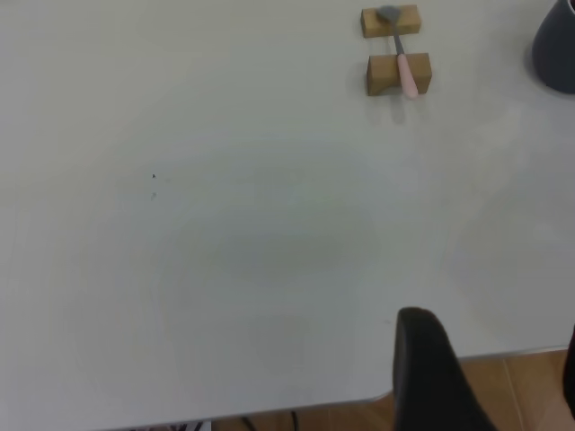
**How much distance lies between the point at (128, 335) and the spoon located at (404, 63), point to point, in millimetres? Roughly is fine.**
approx. 376 mm

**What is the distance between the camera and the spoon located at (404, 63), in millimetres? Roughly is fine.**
approx. 564 mm

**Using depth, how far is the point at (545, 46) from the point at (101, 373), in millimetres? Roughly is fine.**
approx. 532 mm

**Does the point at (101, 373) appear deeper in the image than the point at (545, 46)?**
no

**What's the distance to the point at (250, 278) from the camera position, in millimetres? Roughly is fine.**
approx. 507 mm

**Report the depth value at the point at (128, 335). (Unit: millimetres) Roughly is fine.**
approx. 487 mm

